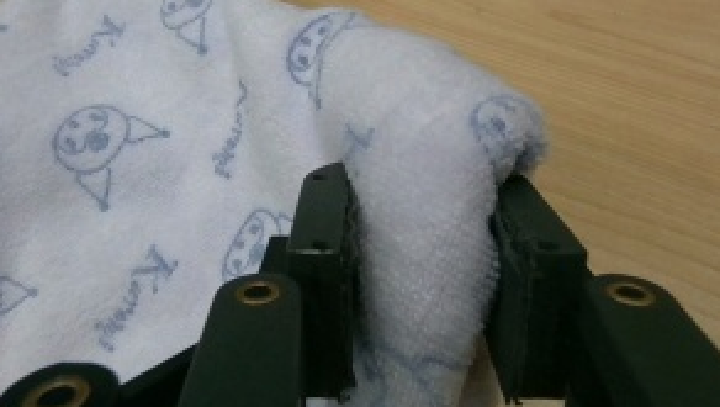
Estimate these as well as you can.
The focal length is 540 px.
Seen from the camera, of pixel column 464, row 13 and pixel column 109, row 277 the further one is pixel column 464, row 13.
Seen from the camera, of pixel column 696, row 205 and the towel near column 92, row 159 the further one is pixel column 696, row 205.
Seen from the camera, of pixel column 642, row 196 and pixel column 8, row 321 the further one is pixel column 642, row 196.
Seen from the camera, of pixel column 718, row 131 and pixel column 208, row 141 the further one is pixel column 718, row 131.
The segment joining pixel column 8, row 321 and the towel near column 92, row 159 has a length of 0.040 m.
